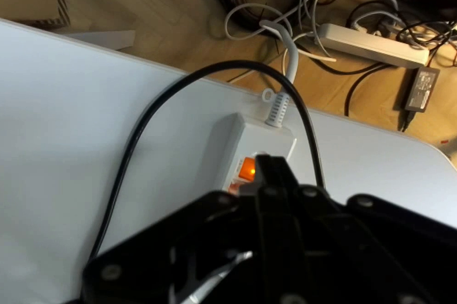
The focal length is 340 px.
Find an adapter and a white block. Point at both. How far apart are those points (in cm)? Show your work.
Adapter: pixel (423, 89), depth ~ 103.4 cm
White block: pixel (372, 46), depth ~ 94.2 cm
Gap across the image ~ 22.7 cm
Depth gap = 103.4 - 94.2 = 9.2 cm
Distance = sqrt(gap across the image**2 + depth gap**2) = sqrt(22.7**2 + 9.2**2) = 24.5 cm
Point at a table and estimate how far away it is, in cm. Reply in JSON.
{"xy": [8, 112], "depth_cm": 30.9}
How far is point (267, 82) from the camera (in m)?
1.049
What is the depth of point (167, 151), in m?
0.323
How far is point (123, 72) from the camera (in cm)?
29.8
